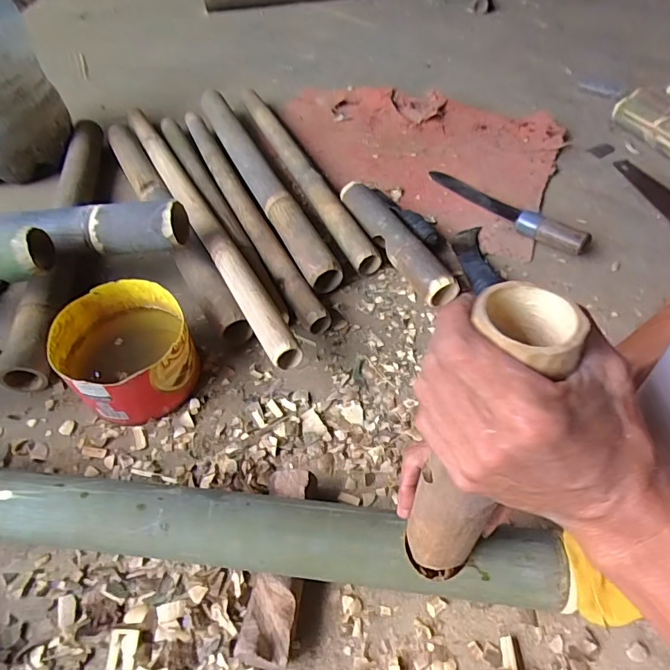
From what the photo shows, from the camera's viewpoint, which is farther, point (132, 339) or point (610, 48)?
point (610, 48)

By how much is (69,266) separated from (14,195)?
1.406 feet

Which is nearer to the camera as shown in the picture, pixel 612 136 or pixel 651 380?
pixel 651 380

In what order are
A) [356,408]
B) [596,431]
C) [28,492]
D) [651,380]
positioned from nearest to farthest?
[596,431] → [651,380] → [28,492] → [356,408]

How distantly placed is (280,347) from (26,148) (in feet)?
2.37

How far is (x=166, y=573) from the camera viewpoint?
1.472 ft

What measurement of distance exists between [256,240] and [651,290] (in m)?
0.57

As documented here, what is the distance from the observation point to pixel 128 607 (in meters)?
0.42

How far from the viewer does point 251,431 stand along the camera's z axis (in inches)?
21.37

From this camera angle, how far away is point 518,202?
31.01 inches

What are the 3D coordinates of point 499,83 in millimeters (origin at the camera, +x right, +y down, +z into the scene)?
(409, -624, 1147)

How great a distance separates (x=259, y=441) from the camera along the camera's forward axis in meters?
0.53

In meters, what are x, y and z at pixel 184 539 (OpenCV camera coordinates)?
(-0.127, 0.172, 0.390)

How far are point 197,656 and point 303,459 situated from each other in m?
0.20

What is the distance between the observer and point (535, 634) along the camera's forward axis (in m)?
0.41

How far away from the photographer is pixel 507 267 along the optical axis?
697 millimetres

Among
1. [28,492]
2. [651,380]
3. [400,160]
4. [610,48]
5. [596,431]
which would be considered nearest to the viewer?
[596,431]

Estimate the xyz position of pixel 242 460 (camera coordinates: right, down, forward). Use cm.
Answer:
(-10.3, 13.9, 51.4)

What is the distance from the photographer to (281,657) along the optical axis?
0.38 m

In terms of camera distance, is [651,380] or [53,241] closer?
[651,380]

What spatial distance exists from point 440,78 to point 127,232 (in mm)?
976

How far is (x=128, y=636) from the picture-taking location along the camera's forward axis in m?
0.41

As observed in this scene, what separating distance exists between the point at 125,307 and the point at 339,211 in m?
0.34
